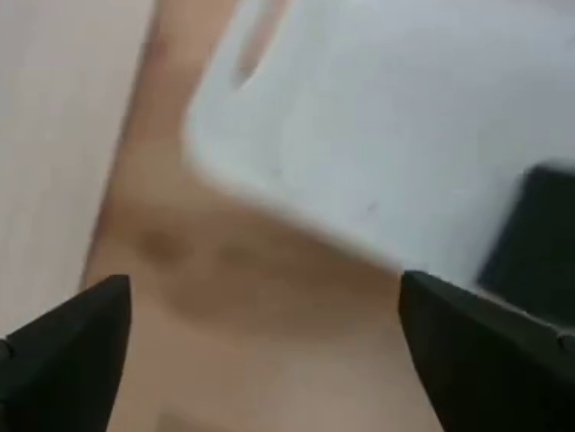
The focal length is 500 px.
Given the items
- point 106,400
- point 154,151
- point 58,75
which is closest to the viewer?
point 106,400

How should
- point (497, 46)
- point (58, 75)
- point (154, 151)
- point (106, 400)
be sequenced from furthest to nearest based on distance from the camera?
point (154, 151)
point (497, 46)
point (58, 75)
point (106, 400)

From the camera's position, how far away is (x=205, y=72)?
26.7cm

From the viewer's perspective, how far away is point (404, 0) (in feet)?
0.803

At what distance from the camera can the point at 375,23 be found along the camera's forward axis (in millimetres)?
246

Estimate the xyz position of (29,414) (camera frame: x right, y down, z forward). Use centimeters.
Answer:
(-3.3, 2.5, 5.9)

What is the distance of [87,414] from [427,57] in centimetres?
21.6

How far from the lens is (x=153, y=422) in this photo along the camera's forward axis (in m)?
0.250

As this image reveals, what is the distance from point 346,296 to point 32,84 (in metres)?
0.164

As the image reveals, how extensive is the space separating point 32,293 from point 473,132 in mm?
214

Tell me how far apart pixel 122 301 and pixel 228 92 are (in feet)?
0.611

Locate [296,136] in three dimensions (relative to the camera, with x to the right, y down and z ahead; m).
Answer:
(0.004, -0.039, 0.249)

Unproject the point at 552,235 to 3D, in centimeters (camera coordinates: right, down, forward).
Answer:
(9.1, 0.7, 18.3)

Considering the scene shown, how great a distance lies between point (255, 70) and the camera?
26.0 centimetres

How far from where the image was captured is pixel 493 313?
0.289ft

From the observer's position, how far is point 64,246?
238 millimetres

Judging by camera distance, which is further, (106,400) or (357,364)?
(357,364)

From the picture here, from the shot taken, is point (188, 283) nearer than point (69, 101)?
No

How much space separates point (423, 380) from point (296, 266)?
5.63 inches

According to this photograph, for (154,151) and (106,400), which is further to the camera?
(154,151)

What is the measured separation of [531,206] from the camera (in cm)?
19.0

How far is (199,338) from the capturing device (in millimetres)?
250

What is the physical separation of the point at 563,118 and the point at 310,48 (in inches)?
4.62
